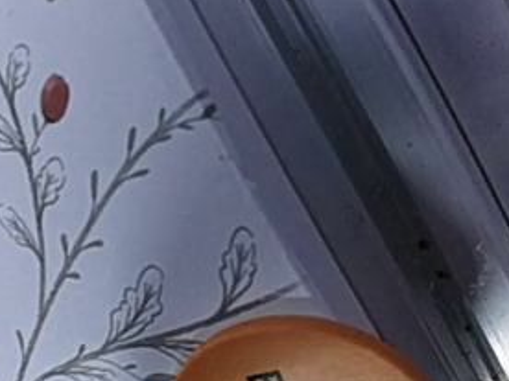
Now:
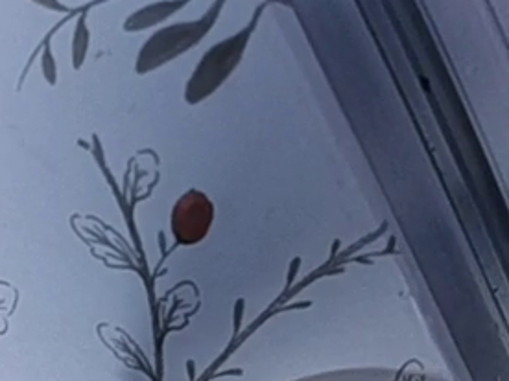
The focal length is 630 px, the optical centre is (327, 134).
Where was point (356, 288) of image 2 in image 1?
[183, 153]
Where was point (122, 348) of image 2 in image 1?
[14, 227]
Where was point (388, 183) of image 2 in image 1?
[207, 56]
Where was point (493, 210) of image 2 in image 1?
[349, 101]
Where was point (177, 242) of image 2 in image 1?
[46, 121]
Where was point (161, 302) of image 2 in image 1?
[38, 179]
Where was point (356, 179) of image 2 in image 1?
[174, 51]
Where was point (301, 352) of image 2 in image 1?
[146, 221]
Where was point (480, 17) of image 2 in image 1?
out of view
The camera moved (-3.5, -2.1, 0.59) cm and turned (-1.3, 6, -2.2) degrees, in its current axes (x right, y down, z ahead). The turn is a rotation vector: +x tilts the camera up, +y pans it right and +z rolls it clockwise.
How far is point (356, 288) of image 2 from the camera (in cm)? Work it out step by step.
Match in image 1: (183, 153)
Lens distortion: small
With the camera's turn undone = (183, 153) rotated by (1.3, -6, 2.2) degrees = (111, 132)
Shift in x = 111 - 356 = -245 px
Pixels from centre = 111 - 327 = -216 px
Depth = (focal length * move right - pixels from centre * move ahead) / shift = (630 * (-3.5) - (-216) * 0.59) / (-245) = (-2205 - (-127.44)) / (-245) = -2077.56 / (-245) = 8.5 cm
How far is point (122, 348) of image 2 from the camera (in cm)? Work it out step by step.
Match in image 1: (14, 227)
Lens distortion: too large to triangulate
Depth: about 9.0 cm
